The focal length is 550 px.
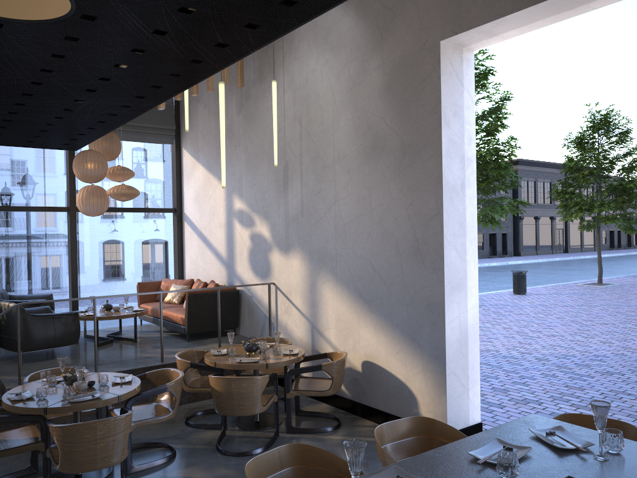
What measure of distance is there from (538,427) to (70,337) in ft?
19.9

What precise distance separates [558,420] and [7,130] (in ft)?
8.68

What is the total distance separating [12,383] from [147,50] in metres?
6.12

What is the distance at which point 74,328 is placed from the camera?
7048mm

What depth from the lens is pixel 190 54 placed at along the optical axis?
2.63ft

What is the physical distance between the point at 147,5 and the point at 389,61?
5.37 meters

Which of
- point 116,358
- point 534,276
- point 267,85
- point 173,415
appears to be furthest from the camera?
point 534,276

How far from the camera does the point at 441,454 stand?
2.33 metres

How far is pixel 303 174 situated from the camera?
6.97 meters

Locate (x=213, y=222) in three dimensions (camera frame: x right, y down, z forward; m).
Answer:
(-1.73, -0.27, 9.07)

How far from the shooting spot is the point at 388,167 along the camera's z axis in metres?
5.73

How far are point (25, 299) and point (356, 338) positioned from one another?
17.7 ft

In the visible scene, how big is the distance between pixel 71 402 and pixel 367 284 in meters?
3.10

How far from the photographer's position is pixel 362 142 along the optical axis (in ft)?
19.8

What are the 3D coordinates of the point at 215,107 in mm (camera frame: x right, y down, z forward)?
(-1663, -2126, 8912)

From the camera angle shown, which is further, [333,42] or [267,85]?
[267,85]

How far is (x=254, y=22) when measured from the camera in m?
0.69

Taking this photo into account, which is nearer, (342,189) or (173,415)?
(173,415)

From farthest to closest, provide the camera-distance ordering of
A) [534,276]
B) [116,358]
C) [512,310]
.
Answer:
[534,276]
[512,310]
[116,358]

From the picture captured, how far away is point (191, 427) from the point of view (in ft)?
19.4

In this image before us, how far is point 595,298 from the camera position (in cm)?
1672

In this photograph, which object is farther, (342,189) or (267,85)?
(267,85)

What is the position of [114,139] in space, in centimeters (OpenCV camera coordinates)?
(-305, -149, 823)
